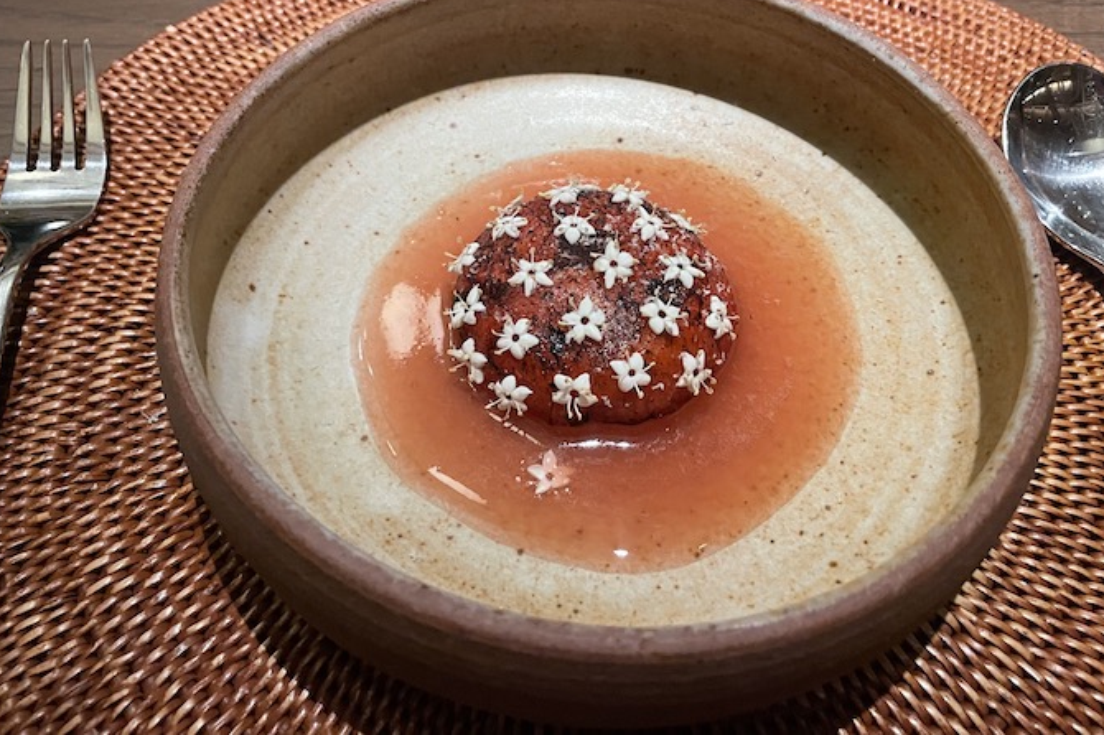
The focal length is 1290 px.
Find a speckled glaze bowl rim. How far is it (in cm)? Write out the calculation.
Position in the image: (592, 640)
Edges: (163, 330), (1040, 442)
Span in pixels = sqrt((1040 - 163)**2 + (442 - 330)**2) = 884 px
Actual span ~ 17.2 cm
Depth = focal length * actual span / span in pixels = 1290 * 17.2 / 884 = 25.1 cm
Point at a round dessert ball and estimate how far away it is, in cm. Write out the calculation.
Position in the image: (589, 307)
Edges: (450, 307), (734, 310)
Span in pixels = sqrt((734 - 450)**2 + (310 - 307)**2) = 284 px
Actual span ~ 7.1 cm
Depth = focal length * actual span / span in pixels = 1290 * 7.1 / 284 = 32.2 cm
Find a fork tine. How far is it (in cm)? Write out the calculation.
Position in the image: (22, 117)
Edges: (18, 170), (27, 40)
Span in pixels = sqrt((27 - 18)**2 + (170 - 40)**2) = 130 px
Actual span ~ 3.6 cm
Depth = focal length * actual span / span in pixels = 1290 * 3.6 / 130 = 35.7 cm
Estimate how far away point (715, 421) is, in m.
0.317
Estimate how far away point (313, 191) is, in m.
0.350
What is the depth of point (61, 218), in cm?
34.0
